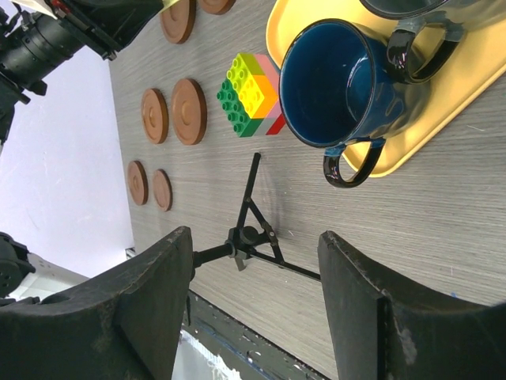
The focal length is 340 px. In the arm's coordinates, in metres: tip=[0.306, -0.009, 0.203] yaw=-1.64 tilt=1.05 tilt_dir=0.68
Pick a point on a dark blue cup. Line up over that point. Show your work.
Dark blue cup: pixel (348, 106)
Going straight down, the gripper lands at: (444, 187)
Gap right in the picture ≈ -0.080 m
Gap up in the picture ≈ 0.067 m
Picture right, in the arm's axes = (cos(yaw), sin(yaw)) = (cos(-1.64), sin(-1.64)) = (-0.069, -0.998)
Picture up, in the arm's axes = (-sin(yaw), cos(yaw)) = (0.998, -0.069)
Move = gap right × picture right + gap up × picture up = -0.080 × (-0.069, -0.998) + 0.067 × (0.998, -0.069) = (0.072, 0.075) m
Target = tip + move = (0.306, -0.009) + (0.072, 0.075) = (0.378, 0.066) m
Length of the move = √(0.072² + 0.075²) = 0.104 m
Already lined up (within 0.02 m)? 0.104 ≥ 0.02, so no
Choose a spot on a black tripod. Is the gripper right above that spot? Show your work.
Black tripod: pixel (245, 239)
Going straight down, the gripper lands at: (444, 187)
Gap right in the picture ≈ -0.191 m
Gap up in the picture ≈ -0.078 m
Picture right, in the arm's axes = (cos(yaw), sin(yaw)) = (cos(-1.64), sin(-1.64)) = (-0.069, -0.998)
Picture up, in the arm's axes = (-sin(yaw), cos(yaw)) = (0.998, -0.069)
Move = gap right × picture right + gap up × picture up = -0.191 × (-0.069, -0.998) + (-0.078) × (0.998, -0.069) = (-0.065, 0.196) m
Target = tip + move = (0.306, -0.009) + (-0.065, 0.196) = (0.241, 0.187) m
Length of the move = √((-0.065)² + 0.196²) = 0.206 m
Lined up (within 0.02 m)? 0.206 ≥ 0.02, so no
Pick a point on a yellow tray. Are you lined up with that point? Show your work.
Yellow tray: pixel (495, 45)
Going straight down, the gripper lands at: (444, 187)
Gap right in the picture ≈ 0.028 m
Gap up in the picture ≈ 0.102 m
Picture right, in the arm's axes = (cos(yaw), sin(yaw)) = (cos(-1.64), sin(-1.64)) = (-0.069, -0.998)
Picture up, in the arm's axes = (-sin(yaw), cos(yaw)) = (0.998, -0.069)
Move = gap right × picture right + gap up × picture up = 0.028 × (-0.069, -0.998) + 0.102 × (0.998, -0.069) = (0.100, -0.035) m
Target = tip + move = (0.306, -0.009) + (0.100, -0.035) = (0.406, -0.044) m
Length of the move = √(0.100² + (-0.035)²) = 0.106 m
Lined up (within 0.02 m)? 0.106 ≥ 0.02, so no
